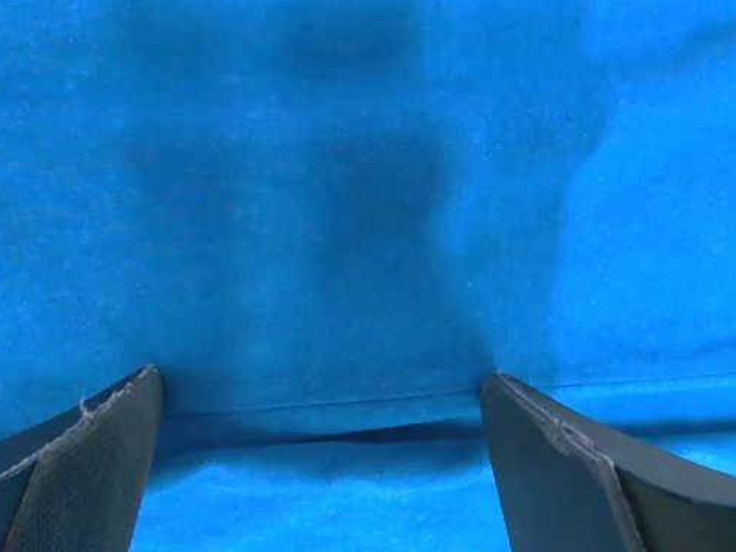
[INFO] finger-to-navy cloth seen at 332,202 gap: 45 mm
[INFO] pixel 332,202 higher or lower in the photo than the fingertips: higher
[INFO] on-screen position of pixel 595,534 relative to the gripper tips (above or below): below
